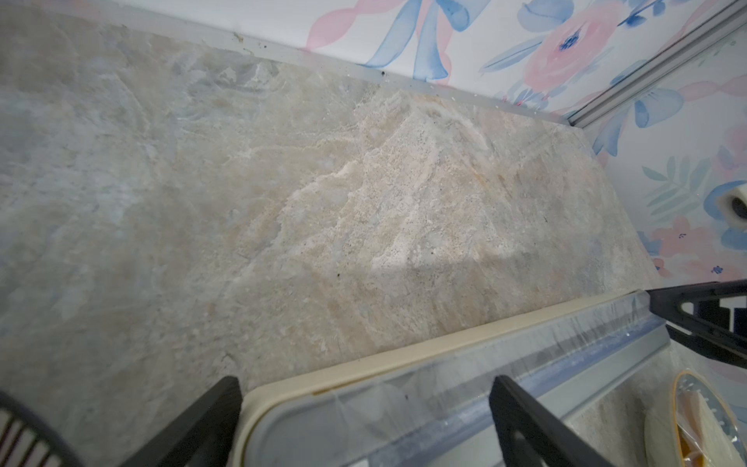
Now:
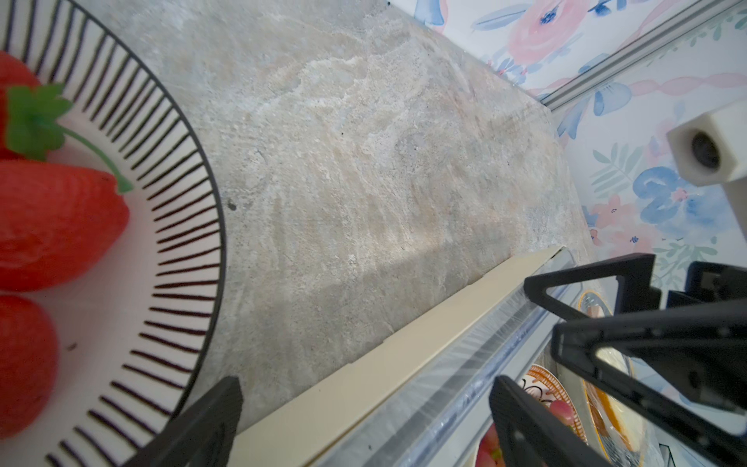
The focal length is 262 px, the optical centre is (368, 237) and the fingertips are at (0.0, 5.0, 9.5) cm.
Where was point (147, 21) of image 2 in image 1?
[74, 232]
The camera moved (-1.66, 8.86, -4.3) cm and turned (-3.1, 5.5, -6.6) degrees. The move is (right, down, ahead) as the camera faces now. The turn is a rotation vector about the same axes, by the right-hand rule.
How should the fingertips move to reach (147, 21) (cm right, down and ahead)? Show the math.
Match in image 1: (74, 232)
Lens distortion: small, but non-square pixels can throw off triangulation
Depth by eye ≈ 14.5 cm
Right of the camera ≈ -12.2 cm
Down from the camera ≈ -11.2 cm
From the fingertips = (right, down, depth) - fingertips = (-12.2, -11.2, 14.5) - (0.0, 5.0, 9.5) = (-12.2, -16.2, 5.0) cm
Between the fingers? no
